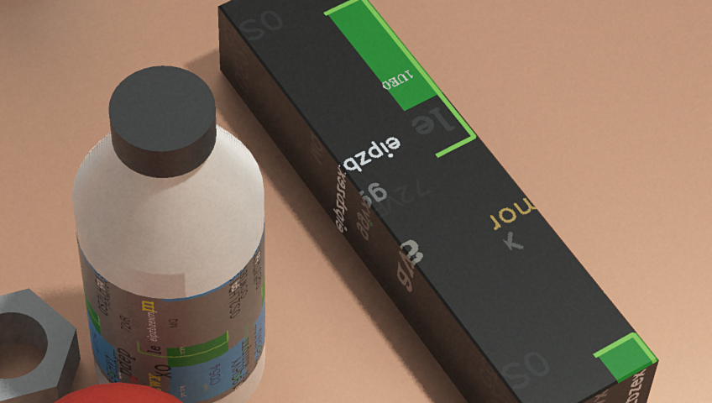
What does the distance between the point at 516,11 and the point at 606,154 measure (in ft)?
0.233

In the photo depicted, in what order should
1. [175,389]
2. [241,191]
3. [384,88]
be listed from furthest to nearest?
[384,88] → [175,389] → [241,191]

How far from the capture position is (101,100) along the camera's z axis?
0.790m

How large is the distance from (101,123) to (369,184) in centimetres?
11.4

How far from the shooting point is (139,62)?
80.0cm

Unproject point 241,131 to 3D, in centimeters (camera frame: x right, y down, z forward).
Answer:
(-4.1, -2.5, 78.4)

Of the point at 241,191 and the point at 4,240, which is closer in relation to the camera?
the point at 241,191

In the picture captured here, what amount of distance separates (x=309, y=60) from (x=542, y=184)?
9.5 cm

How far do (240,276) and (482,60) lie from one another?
18.5cm

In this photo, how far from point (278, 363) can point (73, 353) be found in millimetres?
68

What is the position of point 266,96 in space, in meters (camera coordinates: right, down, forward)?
(-0.031, -0.037, 0.765)

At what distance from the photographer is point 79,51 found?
0.802 meters

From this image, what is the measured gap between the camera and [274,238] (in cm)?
75.9

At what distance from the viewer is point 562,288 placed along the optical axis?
706mm

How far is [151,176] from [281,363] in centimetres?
13.2

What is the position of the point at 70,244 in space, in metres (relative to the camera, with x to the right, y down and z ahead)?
(-0.098, 0.015, 0.755)

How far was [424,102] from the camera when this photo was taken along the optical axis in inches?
29.37

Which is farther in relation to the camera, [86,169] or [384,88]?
[384,88]

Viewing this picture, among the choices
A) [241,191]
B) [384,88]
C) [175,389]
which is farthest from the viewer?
[384,88]

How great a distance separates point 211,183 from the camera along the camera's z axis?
629 mm

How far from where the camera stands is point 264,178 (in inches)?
30.42

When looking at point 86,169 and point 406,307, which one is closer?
point 86,169

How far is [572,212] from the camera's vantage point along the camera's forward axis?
0.768m
